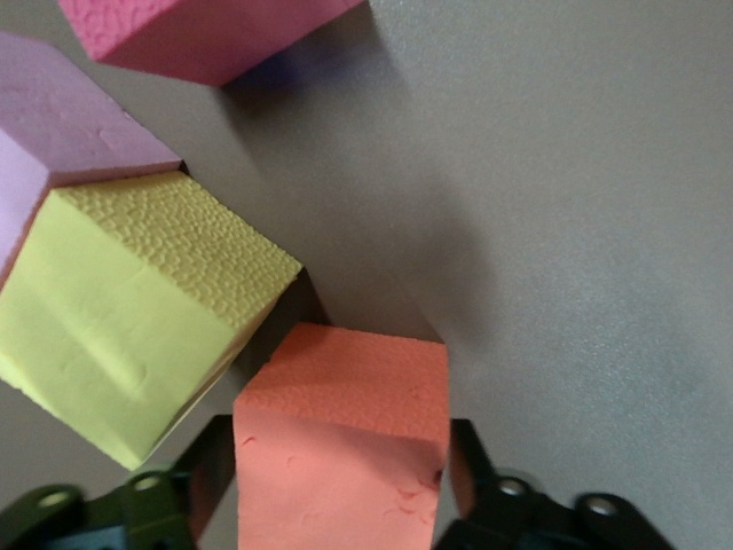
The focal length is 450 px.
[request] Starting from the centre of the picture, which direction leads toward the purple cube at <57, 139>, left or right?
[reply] Left.
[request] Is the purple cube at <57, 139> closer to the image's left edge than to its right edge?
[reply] Yes.
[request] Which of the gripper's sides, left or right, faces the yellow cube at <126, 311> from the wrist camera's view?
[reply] Left.
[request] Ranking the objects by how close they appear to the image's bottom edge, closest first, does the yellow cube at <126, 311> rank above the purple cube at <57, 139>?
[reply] Yes.
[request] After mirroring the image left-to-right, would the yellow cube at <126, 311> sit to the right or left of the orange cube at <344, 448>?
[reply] Right.
